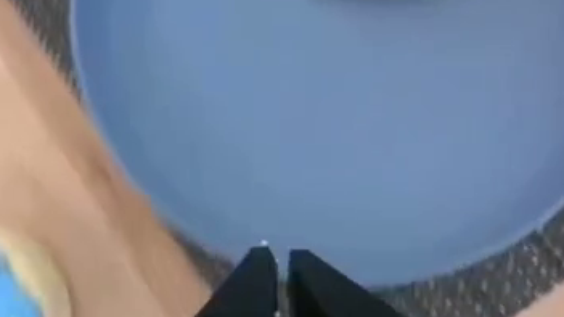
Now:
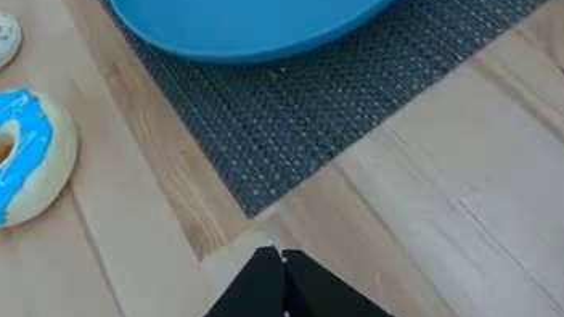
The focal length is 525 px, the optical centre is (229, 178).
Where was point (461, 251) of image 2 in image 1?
out of view
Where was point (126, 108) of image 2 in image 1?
[130, 243]
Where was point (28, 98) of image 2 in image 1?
out of view
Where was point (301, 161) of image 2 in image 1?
out of view
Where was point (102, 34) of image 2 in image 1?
[65, 103]
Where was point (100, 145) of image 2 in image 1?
[101, 299]
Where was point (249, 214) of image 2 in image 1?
out of view
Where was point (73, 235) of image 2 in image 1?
out of view
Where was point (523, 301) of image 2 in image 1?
out of view
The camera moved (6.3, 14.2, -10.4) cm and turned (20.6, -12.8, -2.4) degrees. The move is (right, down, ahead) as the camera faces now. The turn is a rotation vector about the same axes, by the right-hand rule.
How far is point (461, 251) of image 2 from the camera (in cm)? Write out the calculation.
Match in image 1: out of view, so can't triangulate
Estimated depth ≈ 20.8 cm
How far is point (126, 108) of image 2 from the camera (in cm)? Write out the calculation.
Match in image 1: (130, 243)
Lens distortion: small
Corrected for the turn = (130, 243) rotated by (-20.6, 12.8, 2.4) degrees = (238, 448)
Disparity in y = 448 − 108 = 340 px
Pixels from centre = 448 − 178 = 270 px
Depth = (focal length × move down − pixels from centre × move ahead) / disparity = (525 × 14.2 − 270 × (-10.4)) / 340 = (7455 − (-2808)) / 340 = 10263 / 340 = 30.2 cm
